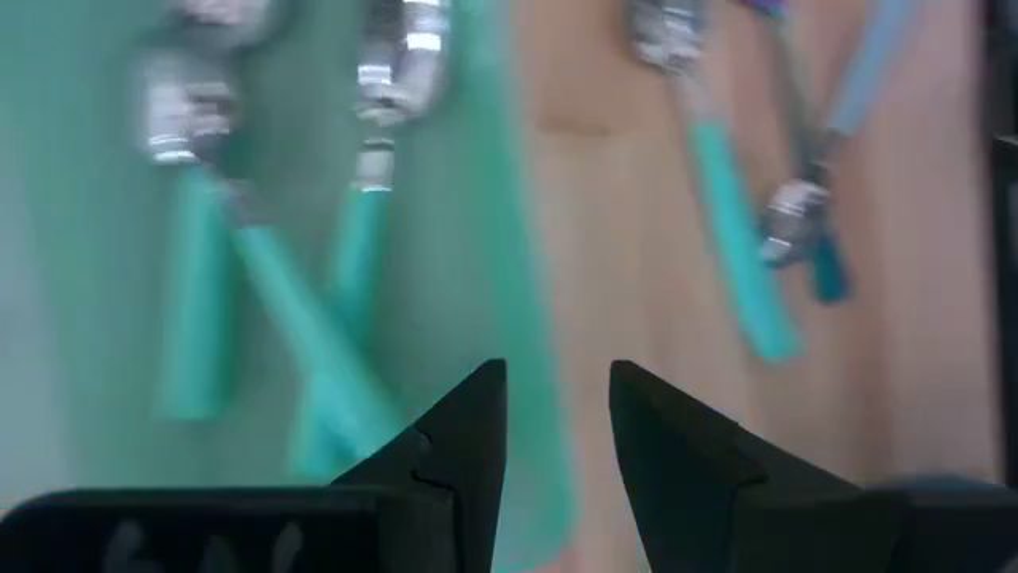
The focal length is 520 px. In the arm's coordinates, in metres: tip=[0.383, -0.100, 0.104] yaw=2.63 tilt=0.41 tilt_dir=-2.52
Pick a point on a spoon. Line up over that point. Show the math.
Spoon: pixel (670, 50)
Going straight down, the gripper lands at: (492, 342)
Offset right in the image ≈ 0.075 m
Offset up in the image ≈ 0.124 m
Image right, in the arm's axes = (cos(yaw), sin(yaw)) = (cos(2.63), sin(2.63)) = (-0.872, 0.490)
Image up, in the arm's axes = (-sin(yaw), cos(yaw)) = (-0.490, -0.872)
Move = offset right × image right + offset up × image up = 0.075 × (-0.872, 0.490) + 0.124 × (-0.490, -0.872) = (-0.126, -0.071) m
New position = tip + move = (0.383, -0.100) + (-0.126, -0.071) = (0.257, -0.171) m
Distance to move = √((-0.126)² + (-0.071)²) = 0.145 m
Already lined up (within 0.02 m)? 0.145 ≥ 0.02, so no
